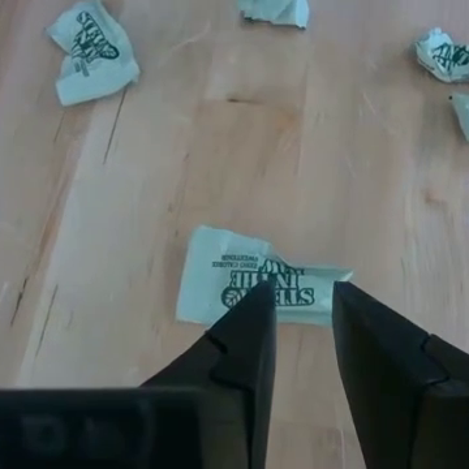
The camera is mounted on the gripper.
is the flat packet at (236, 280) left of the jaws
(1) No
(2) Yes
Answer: 2
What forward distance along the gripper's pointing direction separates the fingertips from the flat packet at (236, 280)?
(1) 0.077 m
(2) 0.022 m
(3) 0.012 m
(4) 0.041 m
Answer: 4
